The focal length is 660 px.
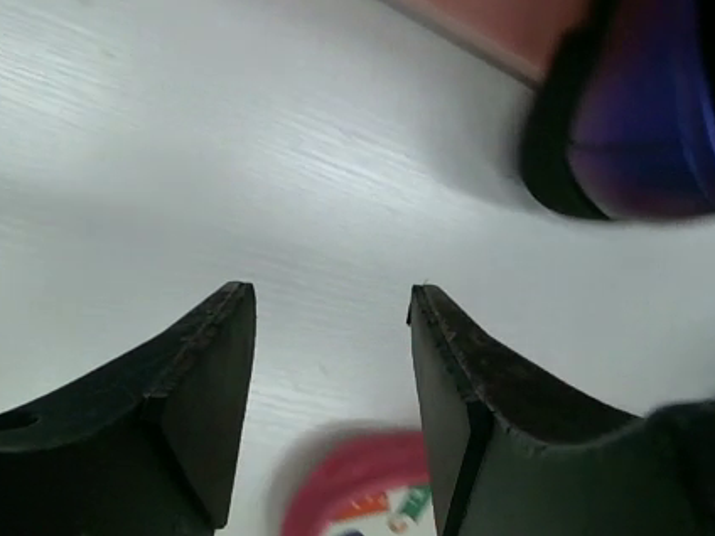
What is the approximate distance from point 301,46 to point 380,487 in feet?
0.705

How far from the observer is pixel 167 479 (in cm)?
8.0

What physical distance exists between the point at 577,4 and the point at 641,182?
0.113 metres

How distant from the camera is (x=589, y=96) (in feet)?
0.908

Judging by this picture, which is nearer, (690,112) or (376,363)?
(690,112)

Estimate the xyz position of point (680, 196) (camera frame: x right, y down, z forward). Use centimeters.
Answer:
(12.9, -2.9, 26.1)

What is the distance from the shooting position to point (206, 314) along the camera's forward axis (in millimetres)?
122

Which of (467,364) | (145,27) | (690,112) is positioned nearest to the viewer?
(467,364)

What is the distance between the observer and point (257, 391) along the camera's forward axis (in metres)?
0.332

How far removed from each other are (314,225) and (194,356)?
230mm

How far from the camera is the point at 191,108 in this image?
296mm

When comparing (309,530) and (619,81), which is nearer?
(619,81)

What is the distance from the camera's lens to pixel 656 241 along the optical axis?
1.334 ft

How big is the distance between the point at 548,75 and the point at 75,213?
0.742 feet

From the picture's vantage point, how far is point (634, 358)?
416 millimetres

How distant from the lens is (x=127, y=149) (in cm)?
29.0

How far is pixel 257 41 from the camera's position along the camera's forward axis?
301mm

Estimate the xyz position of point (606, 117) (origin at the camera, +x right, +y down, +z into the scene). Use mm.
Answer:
(103, -62, 268)

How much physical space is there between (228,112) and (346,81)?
0.198ft

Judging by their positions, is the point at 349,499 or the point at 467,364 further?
the point at 349,499

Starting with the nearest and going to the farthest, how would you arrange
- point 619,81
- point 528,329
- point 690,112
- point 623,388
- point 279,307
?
point 690,112 → point 619,81 → point 279,307 → point 528,329 → point 623,388

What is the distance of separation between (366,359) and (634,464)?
1.037 feet

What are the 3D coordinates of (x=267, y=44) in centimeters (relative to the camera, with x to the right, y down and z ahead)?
(-4.2, -10.5, 30.3)
